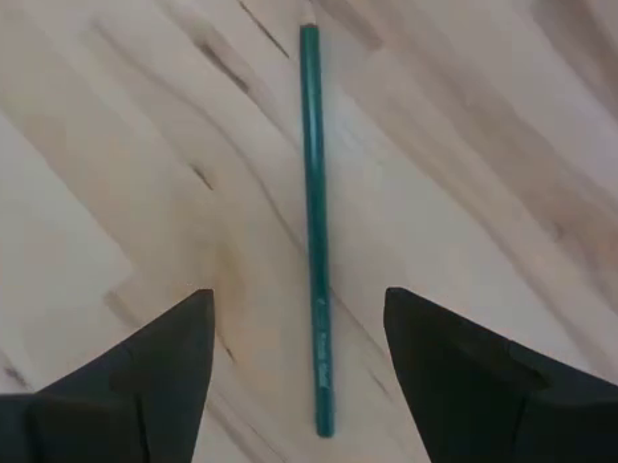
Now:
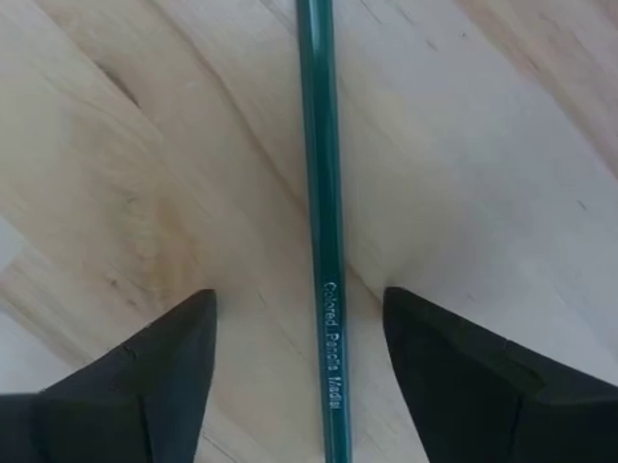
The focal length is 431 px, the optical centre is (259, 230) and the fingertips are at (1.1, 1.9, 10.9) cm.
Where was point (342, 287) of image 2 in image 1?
[328, 302]
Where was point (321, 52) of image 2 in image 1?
[317, 168]
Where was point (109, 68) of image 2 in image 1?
[196, 167]
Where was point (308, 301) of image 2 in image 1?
[305, 313]
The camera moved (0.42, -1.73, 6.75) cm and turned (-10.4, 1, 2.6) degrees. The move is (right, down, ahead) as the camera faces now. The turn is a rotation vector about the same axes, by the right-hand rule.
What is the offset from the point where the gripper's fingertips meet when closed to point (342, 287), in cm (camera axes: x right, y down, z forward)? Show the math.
Same point in image 1: (328, 302)
Lens distortion: small
Without the rotation = (328, 302) rotated by (10.4, -1, -2.6) degrees = (321, 220)
Shift in y = 220 − 287 = -67 px
Pixels from centre = 220 − 230 = -10 px
Depth = (focal length × move down − pixels from centre × move ahead) ÷ shift = (431 × (-1.73) − (-10) × 6.75) ÷ (-67) = (-745.63 − (-67.5)) ÷ (-67) = -678.13 ÷ (-67) = 10.1 cm
Right of the camera = (x − centre x) × depth ÷ focal length = (342 − 259) × 10.1 ÷ 431 = 1.9 cm
Down from the camera = (y − centre y) × depth ÷ focal length = (287 − 230) × 10.1 ÷ 431 = 1.3 cm
From the fingertips = (right, down, depth) − fingertips = (1.9, 1.3, 10.1) − (1.1, 1.9, 10.9) = (0.8, -0.6, -0.8) cm
Between the fingers? yes
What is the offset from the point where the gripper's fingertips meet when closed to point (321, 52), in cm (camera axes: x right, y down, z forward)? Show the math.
Same point in image 1: (317, 168)
Lens distortion: small, but the point shifts too little to triangulate reliably
Estimated depth ≈ 9.1 cm
Right of the camera = (x − centre x) × depth ÷ focal length = (321 − 259) × 9.1 ÷ 431 = 1.3 cm
Down from the camera = (y − centre y) × depth ÷ focal length = (52 − 230) × 9.1 ÷ 431 = -3.8 cm
From the fingertips = (right, down, depth) − fingertips = (1.3, -3.8, 9.1) − (1.1, 1.9, 10.9) = (0.2, -5.7, -1.8) cm
Between the fingers? no
